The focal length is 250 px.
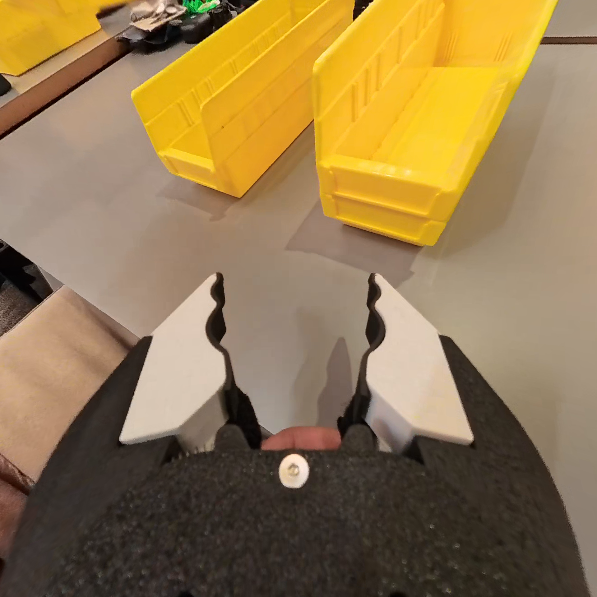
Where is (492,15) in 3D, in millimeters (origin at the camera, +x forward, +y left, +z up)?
(263, -204, 296)

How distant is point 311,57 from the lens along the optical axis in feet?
0.945

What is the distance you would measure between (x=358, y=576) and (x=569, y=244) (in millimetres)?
278

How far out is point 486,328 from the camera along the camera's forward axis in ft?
0.601

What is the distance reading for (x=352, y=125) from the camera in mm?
204

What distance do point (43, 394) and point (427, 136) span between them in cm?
49.0

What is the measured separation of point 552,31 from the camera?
34.7 centimetres

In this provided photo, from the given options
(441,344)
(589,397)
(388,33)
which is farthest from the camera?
(388,33)

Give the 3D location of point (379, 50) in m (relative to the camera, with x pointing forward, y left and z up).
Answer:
(0.199, -0.064, 0.197)

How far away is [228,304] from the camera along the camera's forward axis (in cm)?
23.4

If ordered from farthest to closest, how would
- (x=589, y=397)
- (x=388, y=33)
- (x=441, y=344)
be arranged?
(x=388, y=33) → (x=589, y=397) → (x=441, y=344)

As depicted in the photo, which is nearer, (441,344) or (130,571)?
(130,571)

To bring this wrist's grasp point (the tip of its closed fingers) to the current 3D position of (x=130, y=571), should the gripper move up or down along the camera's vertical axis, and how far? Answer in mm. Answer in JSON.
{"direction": "down", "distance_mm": 57}

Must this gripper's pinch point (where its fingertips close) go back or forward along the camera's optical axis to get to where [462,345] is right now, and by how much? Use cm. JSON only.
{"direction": "forward", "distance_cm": 2.9}

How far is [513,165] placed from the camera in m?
0.250

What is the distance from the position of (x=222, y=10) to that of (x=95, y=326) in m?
0.751

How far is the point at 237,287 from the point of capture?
9.50 inches

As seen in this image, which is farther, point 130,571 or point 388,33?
point 388,33

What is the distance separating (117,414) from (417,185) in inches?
7.33

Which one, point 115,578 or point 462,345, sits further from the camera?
point 462,345

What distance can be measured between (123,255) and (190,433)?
0.301 m

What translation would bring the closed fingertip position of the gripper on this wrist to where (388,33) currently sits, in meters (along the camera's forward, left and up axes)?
(0.050, -0.074, 0.199)

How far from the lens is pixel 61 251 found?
1.033 ft

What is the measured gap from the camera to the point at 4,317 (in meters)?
1.174

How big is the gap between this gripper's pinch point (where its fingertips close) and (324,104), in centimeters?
11.5

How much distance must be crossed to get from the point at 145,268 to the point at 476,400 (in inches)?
12.03

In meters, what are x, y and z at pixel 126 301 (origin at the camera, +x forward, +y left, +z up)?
(0.258, 0.177, -0.003)
